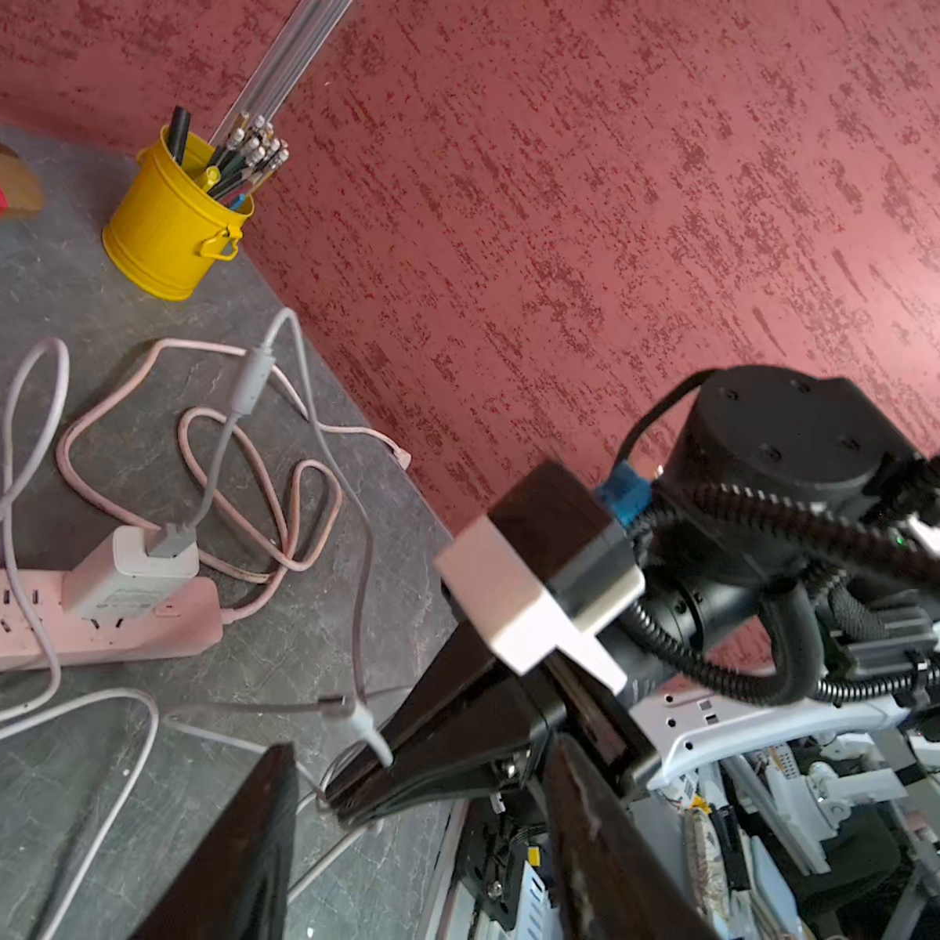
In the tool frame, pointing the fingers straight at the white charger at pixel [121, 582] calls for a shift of 154 mm left and 85 mm down.
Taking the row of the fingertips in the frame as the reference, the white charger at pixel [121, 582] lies above it.
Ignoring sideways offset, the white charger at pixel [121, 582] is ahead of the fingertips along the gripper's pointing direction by 155 mm.
